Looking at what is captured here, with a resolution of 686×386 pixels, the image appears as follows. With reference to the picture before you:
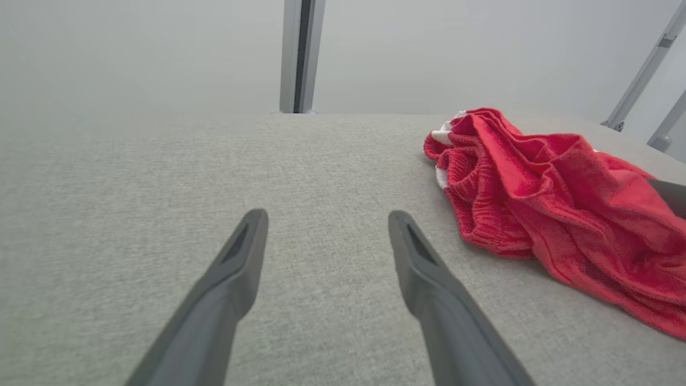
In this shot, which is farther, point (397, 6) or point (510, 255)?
point (397, 6)

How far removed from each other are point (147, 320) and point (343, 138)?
21.7 centimetres

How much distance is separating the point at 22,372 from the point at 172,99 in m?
0.54

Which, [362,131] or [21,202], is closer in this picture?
[21,202]

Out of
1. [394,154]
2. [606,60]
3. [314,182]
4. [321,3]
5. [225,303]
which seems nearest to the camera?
[225,303]

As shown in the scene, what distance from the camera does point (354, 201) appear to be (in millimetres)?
217

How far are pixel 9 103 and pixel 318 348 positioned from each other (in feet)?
2.11

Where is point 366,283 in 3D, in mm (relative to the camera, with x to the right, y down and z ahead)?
(12, 47, 164)

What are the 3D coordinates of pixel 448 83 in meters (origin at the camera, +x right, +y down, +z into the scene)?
(0.242, -0.254, 0.746)

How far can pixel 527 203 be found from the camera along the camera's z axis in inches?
7.22

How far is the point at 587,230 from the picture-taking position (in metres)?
0.18

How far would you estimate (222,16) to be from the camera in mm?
516

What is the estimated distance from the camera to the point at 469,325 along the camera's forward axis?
0.07m

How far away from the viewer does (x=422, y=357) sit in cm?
13.8

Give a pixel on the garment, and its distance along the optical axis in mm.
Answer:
[563, 213], 178 mm

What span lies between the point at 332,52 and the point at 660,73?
0.99 meters

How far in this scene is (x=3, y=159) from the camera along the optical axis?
0.684 ft

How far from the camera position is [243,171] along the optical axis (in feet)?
0.75
